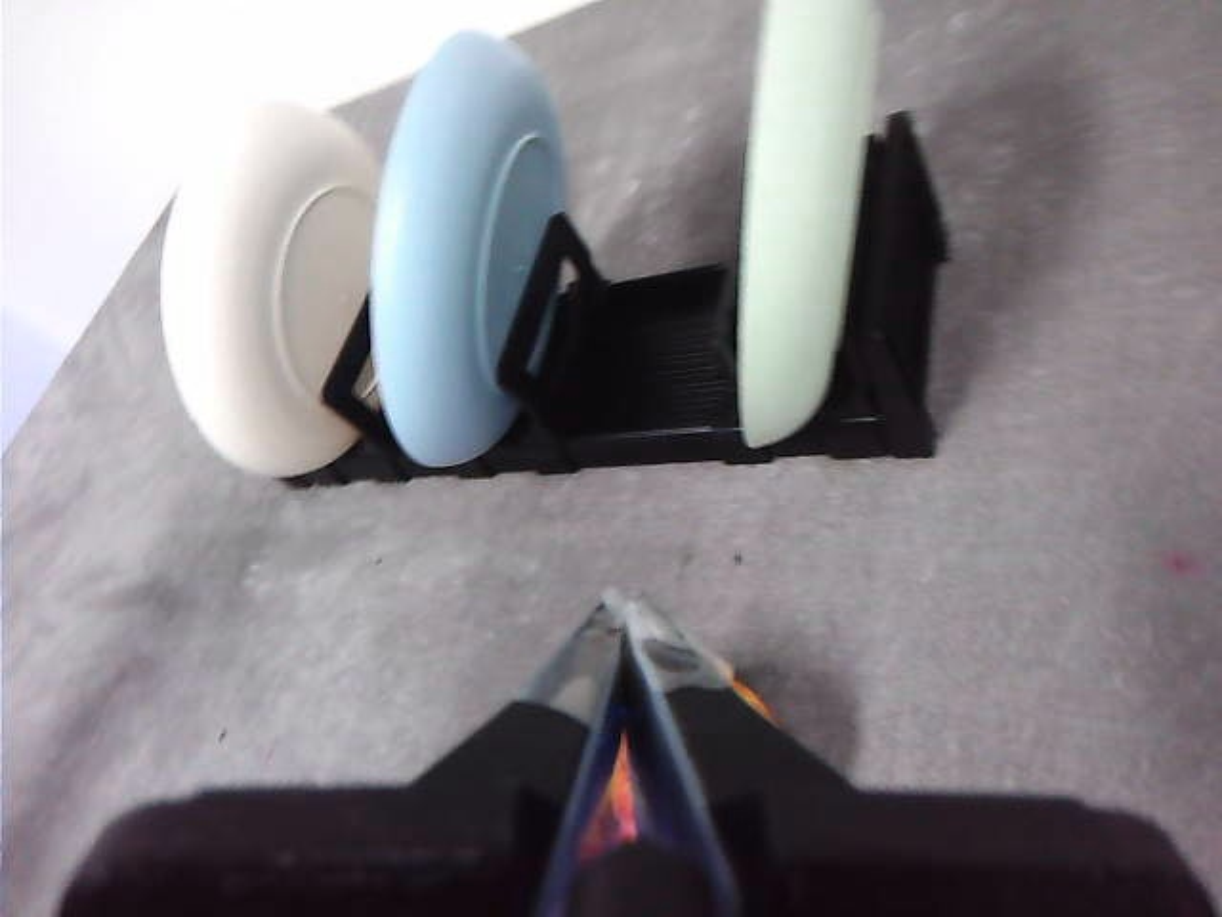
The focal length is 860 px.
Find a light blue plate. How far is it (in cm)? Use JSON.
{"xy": [472, 180], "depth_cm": 33.0}
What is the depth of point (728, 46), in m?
0.592
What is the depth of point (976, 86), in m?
0.453
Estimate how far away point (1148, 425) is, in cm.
31.7
